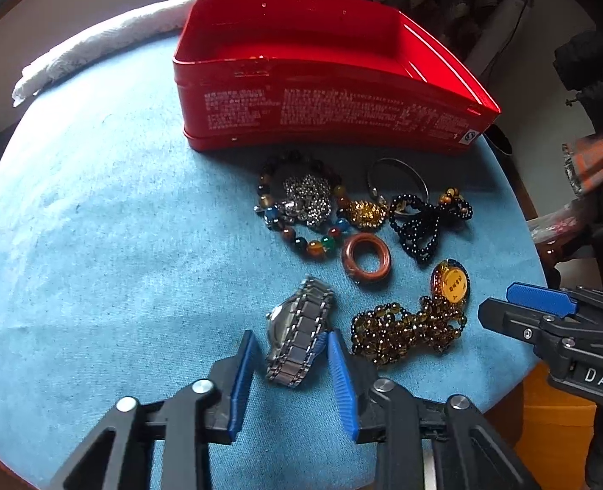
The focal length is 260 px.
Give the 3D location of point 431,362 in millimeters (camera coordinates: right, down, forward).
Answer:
(79, 68, 130)

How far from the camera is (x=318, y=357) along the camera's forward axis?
122 millimetres

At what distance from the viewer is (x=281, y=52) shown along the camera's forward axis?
227mm

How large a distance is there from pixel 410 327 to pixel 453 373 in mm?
52

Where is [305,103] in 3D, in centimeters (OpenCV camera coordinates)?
(0.3, -8.4, 13.8)

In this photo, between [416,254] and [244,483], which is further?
[416,254]

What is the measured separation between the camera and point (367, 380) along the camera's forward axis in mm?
74

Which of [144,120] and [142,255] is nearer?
[142,255]

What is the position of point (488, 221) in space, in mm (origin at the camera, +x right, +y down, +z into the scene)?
(164, -25, 185)

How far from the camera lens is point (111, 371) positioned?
0.10m

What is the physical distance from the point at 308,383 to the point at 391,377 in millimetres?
47

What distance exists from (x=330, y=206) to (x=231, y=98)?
0.09 meters

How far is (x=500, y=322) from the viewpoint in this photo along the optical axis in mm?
110

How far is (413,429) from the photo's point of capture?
0.156 ft

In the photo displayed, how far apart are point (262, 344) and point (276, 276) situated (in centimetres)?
3.6

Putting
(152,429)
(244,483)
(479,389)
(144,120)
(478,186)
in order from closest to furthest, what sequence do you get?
(152,429) < (244,483) < (479,389) < (144,120) < (478,186)

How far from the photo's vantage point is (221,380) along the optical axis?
0.07 metres

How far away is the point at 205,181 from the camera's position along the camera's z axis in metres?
0.15

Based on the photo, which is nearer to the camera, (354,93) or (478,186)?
(354,93)

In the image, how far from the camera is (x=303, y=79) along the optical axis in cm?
12.1

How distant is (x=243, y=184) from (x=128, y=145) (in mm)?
99

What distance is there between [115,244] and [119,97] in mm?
160

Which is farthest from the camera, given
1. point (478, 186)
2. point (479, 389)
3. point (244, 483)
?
point (478, 186)
